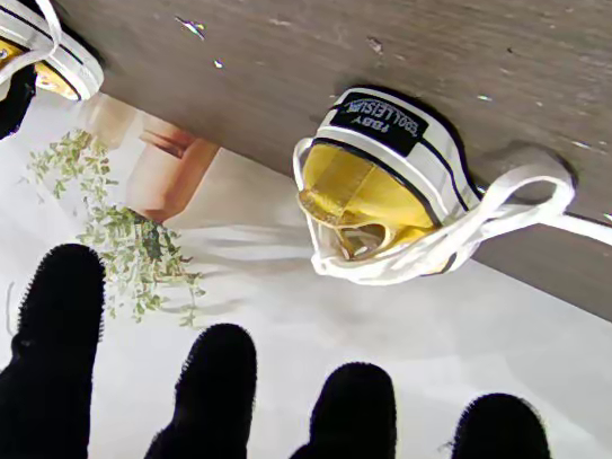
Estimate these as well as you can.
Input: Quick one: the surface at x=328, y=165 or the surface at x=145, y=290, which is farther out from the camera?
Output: the surface at x=145, y=290
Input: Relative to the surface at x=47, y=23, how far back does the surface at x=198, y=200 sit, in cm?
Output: 22.9 cm
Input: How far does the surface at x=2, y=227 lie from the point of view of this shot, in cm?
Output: 70.7 cm
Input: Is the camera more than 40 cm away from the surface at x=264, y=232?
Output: yes
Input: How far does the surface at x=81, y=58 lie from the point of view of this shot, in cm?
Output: 48.8 cm
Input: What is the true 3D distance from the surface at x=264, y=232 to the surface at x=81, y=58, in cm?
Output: 25.3 cm
